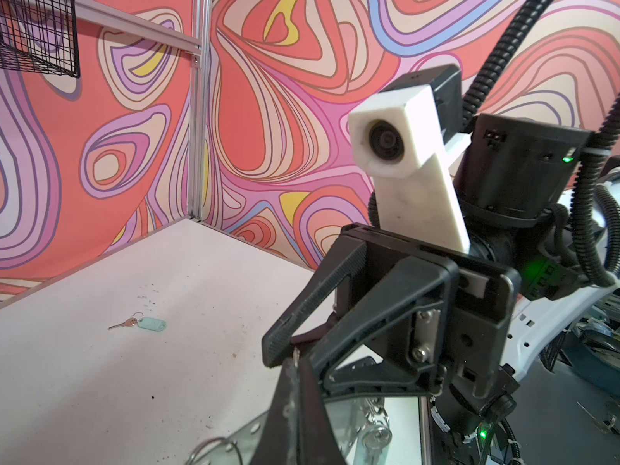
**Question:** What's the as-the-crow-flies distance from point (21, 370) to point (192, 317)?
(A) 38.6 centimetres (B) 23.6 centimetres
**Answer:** B

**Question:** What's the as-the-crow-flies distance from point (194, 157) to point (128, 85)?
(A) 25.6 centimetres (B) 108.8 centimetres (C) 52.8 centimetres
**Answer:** A

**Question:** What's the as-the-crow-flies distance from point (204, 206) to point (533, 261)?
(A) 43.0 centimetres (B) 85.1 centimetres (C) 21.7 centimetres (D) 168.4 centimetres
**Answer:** B

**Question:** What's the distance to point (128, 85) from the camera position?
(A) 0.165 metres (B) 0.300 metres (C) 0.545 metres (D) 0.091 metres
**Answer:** C

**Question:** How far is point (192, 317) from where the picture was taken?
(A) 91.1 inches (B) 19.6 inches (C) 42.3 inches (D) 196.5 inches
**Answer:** B

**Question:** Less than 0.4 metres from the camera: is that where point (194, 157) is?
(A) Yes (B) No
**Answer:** B

